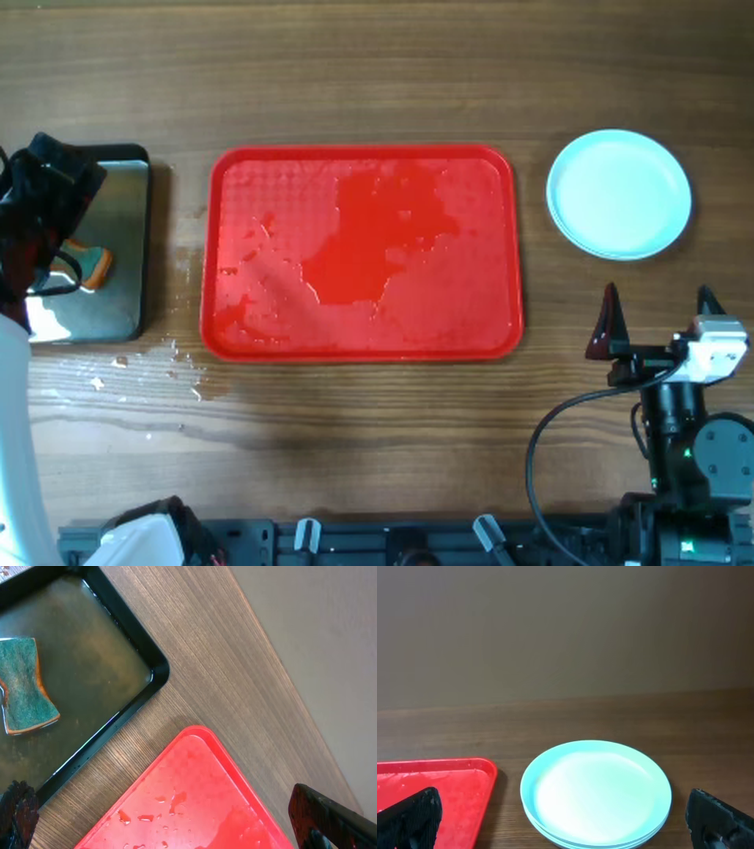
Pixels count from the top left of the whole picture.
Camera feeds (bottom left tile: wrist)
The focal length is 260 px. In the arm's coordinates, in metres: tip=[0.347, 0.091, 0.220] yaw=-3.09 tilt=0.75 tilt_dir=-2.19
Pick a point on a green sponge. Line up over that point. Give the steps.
Green sponge: pixel (17, 684)
Going straight down, the gripper lands at: (62, 754)
Gap right in the picture ≈ -0.050 m
Gap up in the picture ≈ 0.072 m
Picture right, in the arm's axes = (cos(yaw), sin(yaw)) = (cos(-3.09), sin(-3.09)) = (-0.999, -0.052)
Picture up, in the arm's axes = (-sin(yaw), cos(yaw)) = (0.052, -0.999)
Move = gap right × picture right + gap up × picture up = -0.050 × (-0.999, -0.052) + 0.072 × (0.052, -0.999) = (0.054, -0.069) m
Target = tip + move = (0.347, 0.091) + (0.054, -0.069) = (0.401, 0.022) m
Length of the move = √(0.054² + (-0.069)²) = 0.088 m
Already lined up (within 0.02 m)? 0.088 ≥ 0.02, so no
